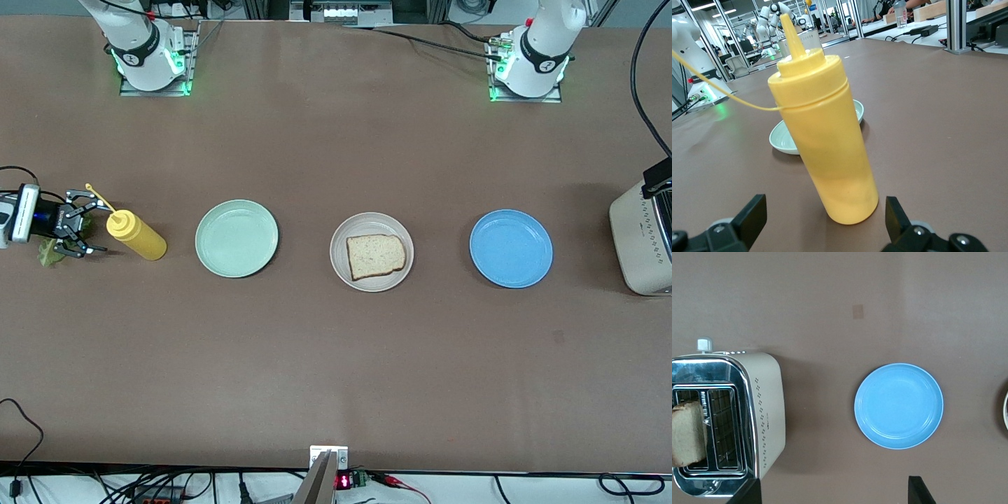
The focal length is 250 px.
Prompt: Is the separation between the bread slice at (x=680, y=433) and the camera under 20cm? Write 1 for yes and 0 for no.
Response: 0

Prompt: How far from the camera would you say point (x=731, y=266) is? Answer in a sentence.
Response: Relative to the camera, point (x=731, y=266) sits at a depth of 55.6cm.

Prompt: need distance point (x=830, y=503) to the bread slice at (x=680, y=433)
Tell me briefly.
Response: Straight-line distance, point (x=830, y=503) to the bread slice at (x=680, y=433): 39.1cm.

